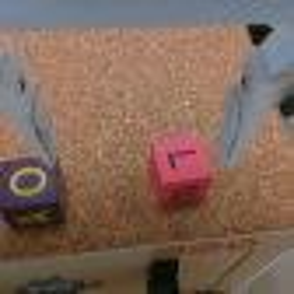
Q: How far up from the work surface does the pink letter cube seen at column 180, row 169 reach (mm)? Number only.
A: 35
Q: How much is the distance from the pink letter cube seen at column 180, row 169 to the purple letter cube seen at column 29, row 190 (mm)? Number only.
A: 95
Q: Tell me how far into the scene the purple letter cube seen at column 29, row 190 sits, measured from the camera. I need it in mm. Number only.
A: 224
